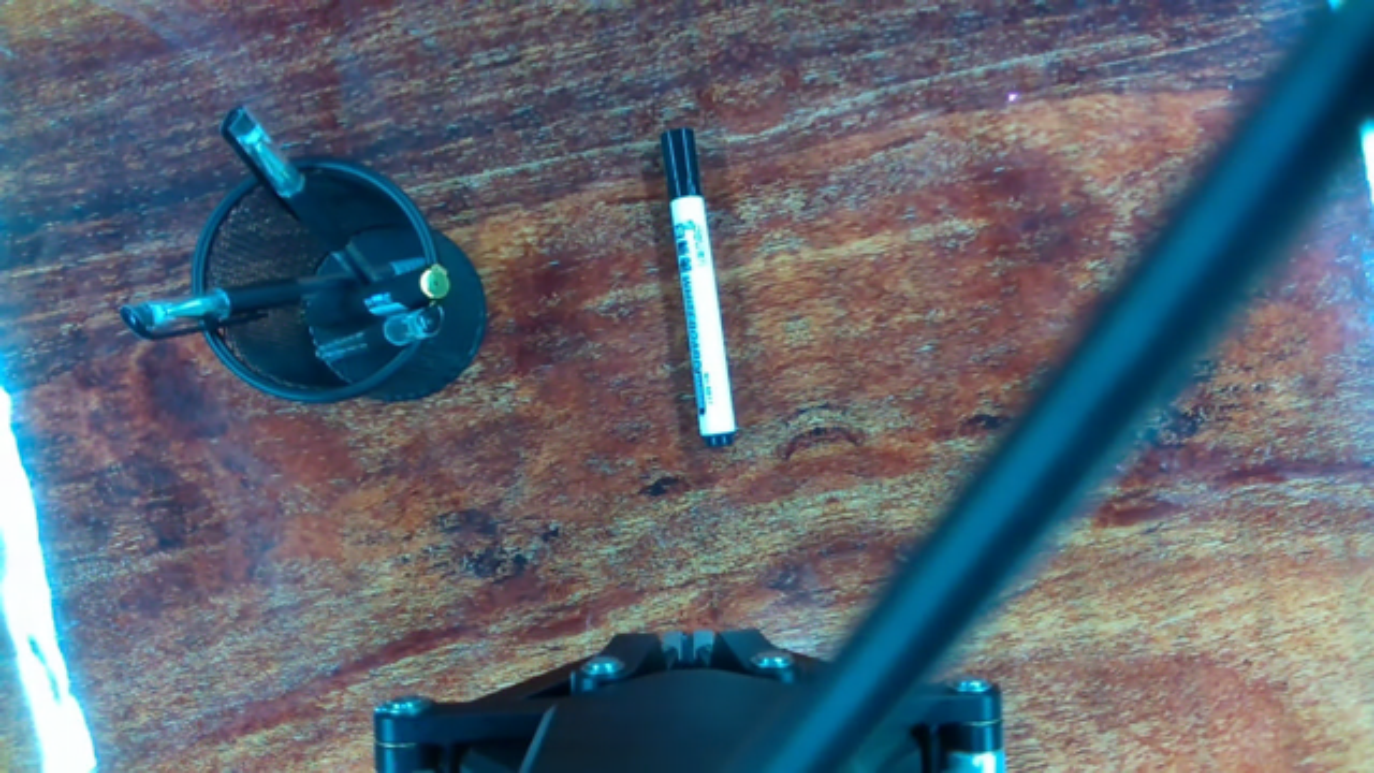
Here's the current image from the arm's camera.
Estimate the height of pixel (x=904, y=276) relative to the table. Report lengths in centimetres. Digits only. 0.0
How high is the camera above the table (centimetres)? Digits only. 45.2
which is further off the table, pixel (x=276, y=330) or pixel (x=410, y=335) pixel (x=410, y=335)
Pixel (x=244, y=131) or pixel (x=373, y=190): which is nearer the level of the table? pixel (x=373, y=190)
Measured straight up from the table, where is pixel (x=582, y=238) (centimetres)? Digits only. 0.0
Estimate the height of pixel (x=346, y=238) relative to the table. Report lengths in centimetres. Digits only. 7.5
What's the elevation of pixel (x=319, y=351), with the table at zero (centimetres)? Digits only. 2.2
